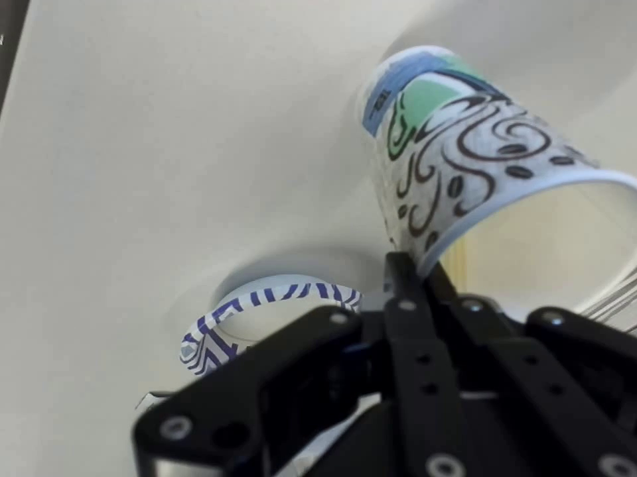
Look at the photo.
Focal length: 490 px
the dish located at (266, 316) z distance from camera ... 40.4 centimeters
measured depth of point (252, 240) ... 32.5 centimeters
distance to point (67, 426) minus distance to point (486, 328) ... 38.0 centimeters
the white cup located at (470, 145) distance from viewpoint ... 15.3 centimeters
distance camera to point (340, 98) ... 24.9 centimeters
more distant: point (338, 281) or point (15, 248) ... point (338, 281)
estimated depth of point (404, 106) ... 18.9 centimeters
